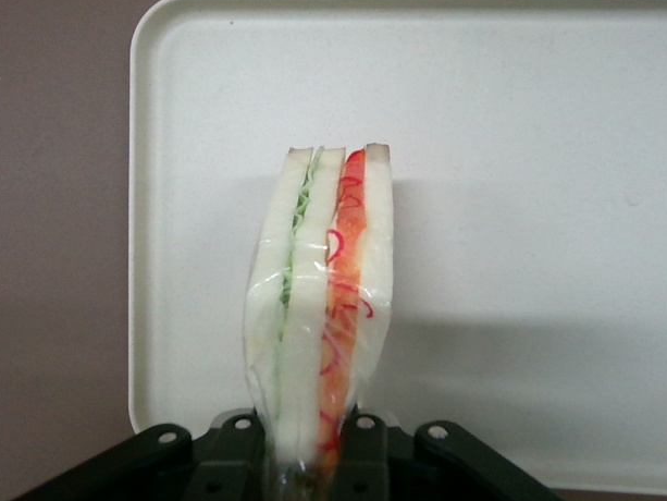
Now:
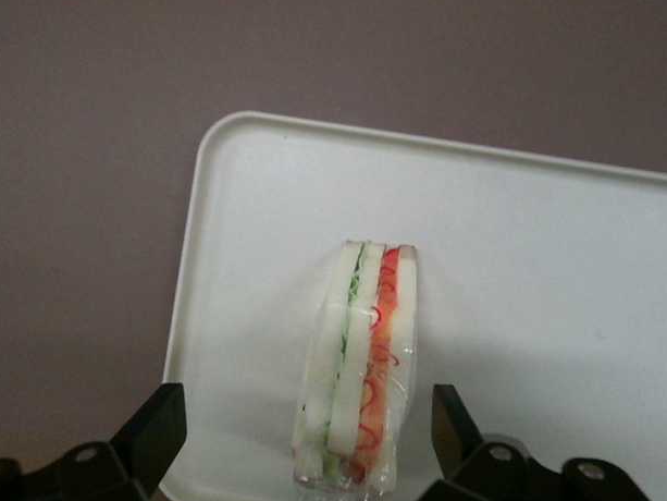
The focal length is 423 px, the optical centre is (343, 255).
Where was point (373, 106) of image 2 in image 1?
out of view
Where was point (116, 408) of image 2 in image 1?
[86, 364]
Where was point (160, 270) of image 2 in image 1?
[110, 200]
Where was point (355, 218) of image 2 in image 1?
[324, 104]
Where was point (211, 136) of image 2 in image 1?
[142, 29]
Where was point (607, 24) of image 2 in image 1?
out of view
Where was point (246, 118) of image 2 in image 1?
[179, 1]
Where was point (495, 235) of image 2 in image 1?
[491, 100]
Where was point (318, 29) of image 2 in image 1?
out of view
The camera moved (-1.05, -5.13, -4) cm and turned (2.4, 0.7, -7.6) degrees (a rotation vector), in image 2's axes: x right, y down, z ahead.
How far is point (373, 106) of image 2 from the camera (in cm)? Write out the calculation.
In image 1: out of view, so can't triangulate
Depth by eye ≈ 28.1 cm
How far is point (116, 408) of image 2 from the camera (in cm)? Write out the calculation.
In image 1: (86, 364)
Lens distortion: small
With the camera's turn undone = (86, 364) rotated by (-2.4, -0.7, 7.6) degrees = (63, 348)
Shift in y = 348 − 408 = -60 px
Pixels from centre = 348 − 255 = 93 px
Depth = (focal length × move down − pixels from centre × move ahead) ÷ shift = (423 × (-5.13) − 93 × (-4)) ÷ (-60) = (-2169.99 − (-372)) ÷ (-60) = -1797.99 ÷ (-60) = 30.0 cm
